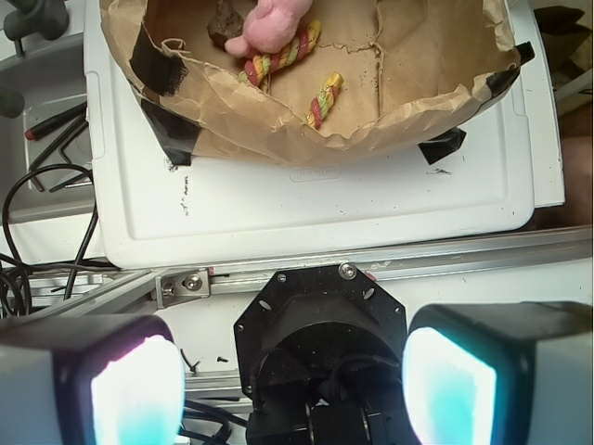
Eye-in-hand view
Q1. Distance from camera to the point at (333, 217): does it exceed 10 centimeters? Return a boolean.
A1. True

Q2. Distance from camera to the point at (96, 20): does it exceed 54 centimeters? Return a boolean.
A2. False

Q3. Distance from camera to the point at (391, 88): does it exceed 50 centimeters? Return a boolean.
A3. False

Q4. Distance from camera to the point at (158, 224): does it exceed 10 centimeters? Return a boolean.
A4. True

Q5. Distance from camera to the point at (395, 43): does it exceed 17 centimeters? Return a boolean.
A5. True

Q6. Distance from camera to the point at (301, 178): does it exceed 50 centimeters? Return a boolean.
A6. False

